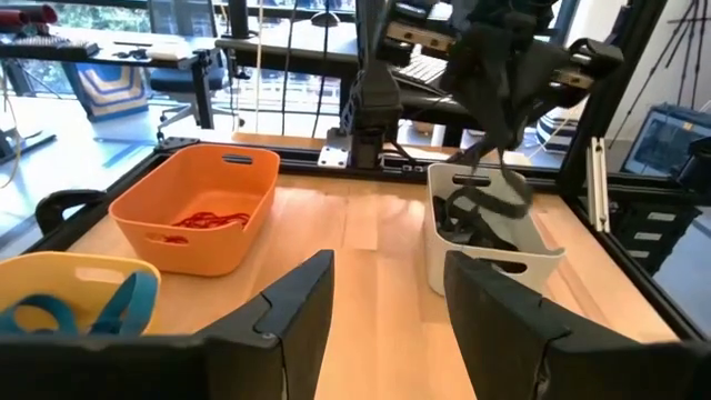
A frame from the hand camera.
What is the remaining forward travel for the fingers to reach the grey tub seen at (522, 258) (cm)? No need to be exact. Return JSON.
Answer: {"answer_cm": 23}
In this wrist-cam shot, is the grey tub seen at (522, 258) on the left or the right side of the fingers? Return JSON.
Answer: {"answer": "right"}
